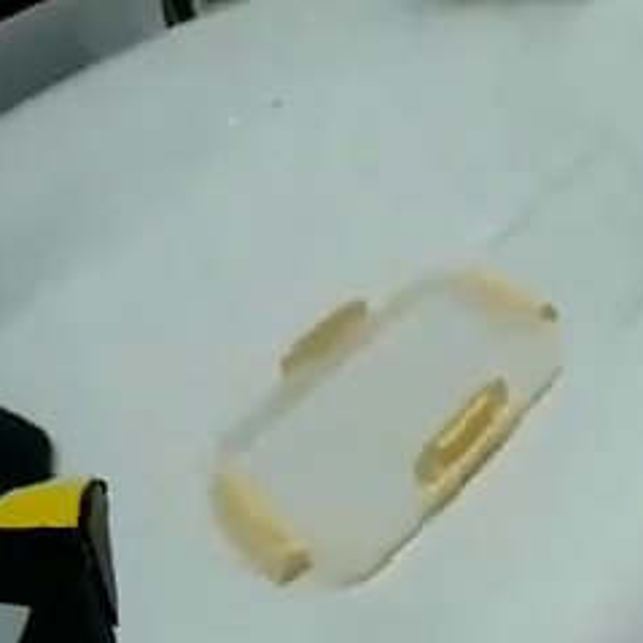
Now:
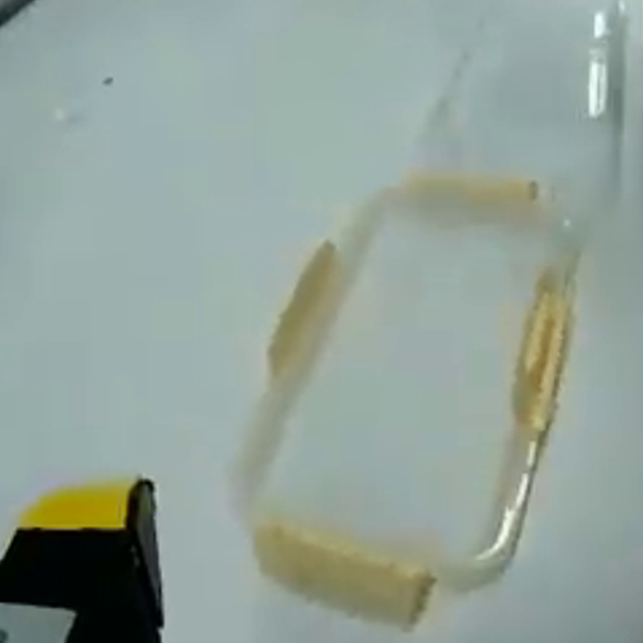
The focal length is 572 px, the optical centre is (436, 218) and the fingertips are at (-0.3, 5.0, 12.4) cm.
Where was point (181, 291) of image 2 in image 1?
[253, 296]
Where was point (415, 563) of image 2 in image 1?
[302, 542]
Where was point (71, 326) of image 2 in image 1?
[164, 291]
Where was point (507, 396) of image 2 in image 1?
[412, 462]
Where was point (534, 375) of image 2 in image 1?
[446, 452]
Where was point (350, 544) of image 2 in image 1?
[269, 512]
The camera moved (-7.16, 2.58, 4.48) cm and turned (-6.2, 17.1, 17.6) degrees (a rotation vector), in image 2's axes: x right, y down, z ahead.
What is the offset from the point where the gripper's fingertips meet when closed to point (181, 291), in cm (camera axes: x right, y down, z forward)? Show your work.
Match in image 1: (253, 296)
Lens distortion: too large to triangulate
Depth ≈ 27.8 cm
Right of the camera ≈ -13.4 cm
Down from the camera ≈ 3.9 cm
From the fingertips = (right, down, depth) - fingertips = (-13.4, 3.9, 27.8) - (-0.3, 5.0, 12.4) = (-13.1, -1.1, 15.4) cm
Would the fingertips close on that exact spot? no
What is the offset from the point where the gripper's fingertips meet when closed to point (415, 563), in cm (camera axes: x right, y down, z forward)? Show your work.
Match in image 1: (302, 542)
Lens distortion: noticeable, but triangulation still works here
With the camera's turn undone = (302, 542) rotated by (6.2, -17.1, -17.6) degrees = (225, 542)
Parallax in x = 225 - 415 = -190 px
Pixels from centre = 225 - 436 = -211 px
Depth = (focal length · move right - pixels from centre · move ahead) / parallax = (572 · (-7.16) - (-211) · 4.48) / (-190) = (-4095.52 - (-945.28)) / (-190) = -3150.24 / (-190) = 16.6 cm
Right of the camera ≈ -0.7 cm
Down from the camera ≈ 11.5 cm
From the fingertips = (right, down, depth) - fingertips = (-0.7, 11.5, 16.6) - (-0.3, 5.0, 12.4) = (-0.4, 6.5, 4.2) cm
Would the fingertips close on that exact spot? no
